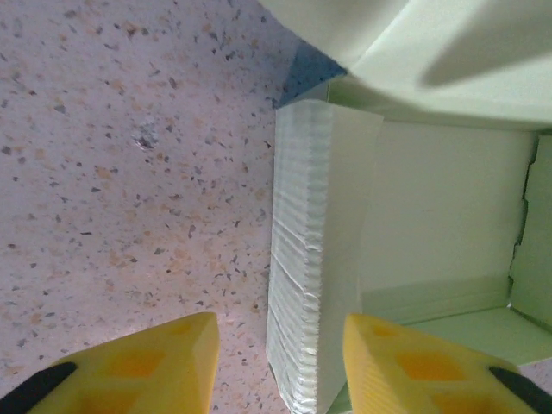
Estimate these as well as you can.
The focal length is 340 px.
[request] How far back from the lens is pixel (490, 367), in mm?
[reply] 62
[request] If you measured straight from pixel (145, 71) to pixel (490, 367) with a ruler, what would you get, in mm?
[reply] 121
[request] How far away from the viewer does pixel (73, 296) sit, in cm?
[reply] 11.5
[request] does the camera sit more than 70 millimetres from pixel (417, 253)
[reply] yep
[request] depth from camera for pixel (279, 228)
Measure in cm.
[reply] 12.4
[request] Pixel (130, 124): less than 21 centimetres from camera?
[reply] yep
